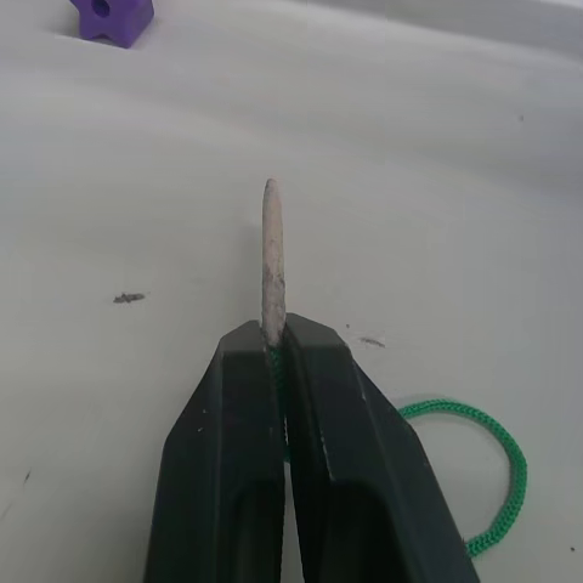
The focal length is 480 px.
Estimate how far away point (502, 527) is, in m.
0.09
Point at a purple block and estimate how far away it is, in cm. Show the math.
Location: (120, 21)
Endpoints: (80, 24), (147, 24)
Span in pixels = 147 - 80 = 67 px
Actual span ~ 2.7 cm
Depth = focal length * actual span / span in pixels = 480 * 2.7 / 67 = 19.3 cm
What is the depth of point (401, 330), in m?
0.12
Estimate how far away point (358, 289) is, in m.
0.12
